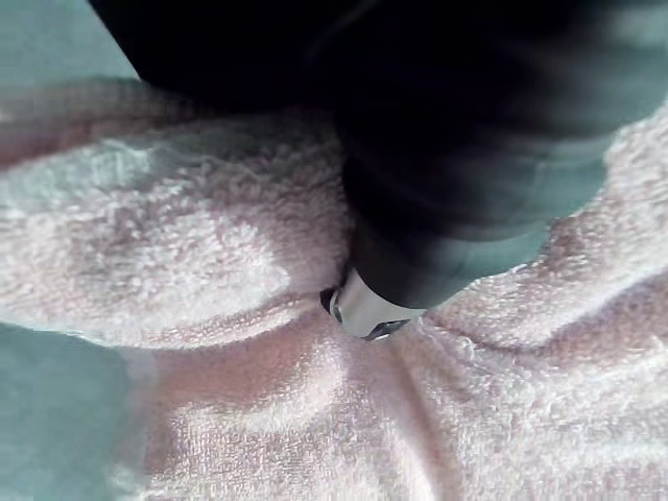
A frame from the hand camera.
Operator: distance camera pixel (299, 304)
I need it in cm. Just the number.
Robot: 10.5
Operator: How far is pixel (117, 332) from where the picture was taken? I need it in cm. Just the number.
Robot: 10.7
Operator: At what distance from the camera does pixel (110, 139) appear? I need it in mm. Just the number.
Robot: 86
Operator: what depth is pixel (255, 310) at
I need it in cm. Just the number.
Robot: 10.0
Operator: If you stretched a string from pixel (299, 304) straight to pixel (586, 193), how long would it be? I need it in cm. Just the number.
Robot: 8.2
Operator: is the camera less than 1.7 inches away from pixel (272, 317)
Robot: no
